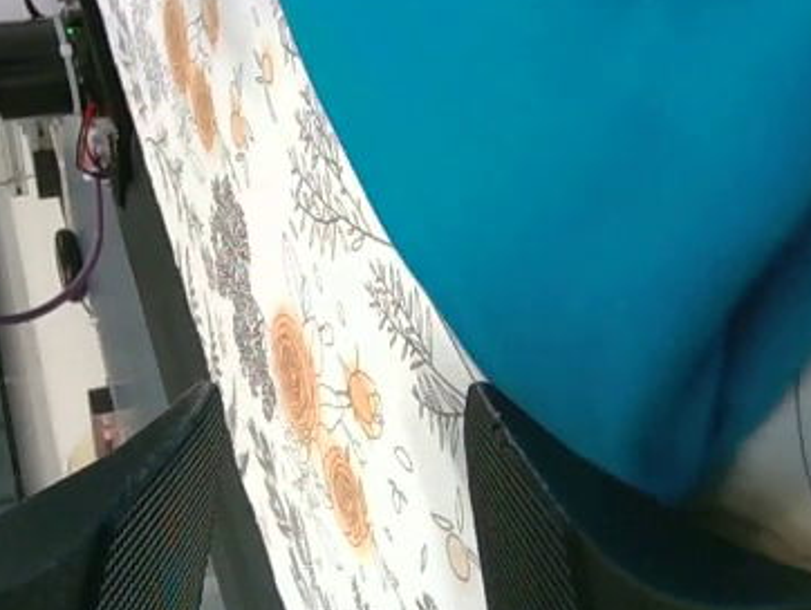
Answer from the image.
Prompt: Estimate the camera's range to the teal cloth seen at (x=668, y=21). Measure in inches. Tell me briefly.
Response: Close to 3.7 inches.

Prompt: Horizontally speaking, is the teal cloth seen at (x=668, y=21) right of the tool tip? True or false?
Response: True

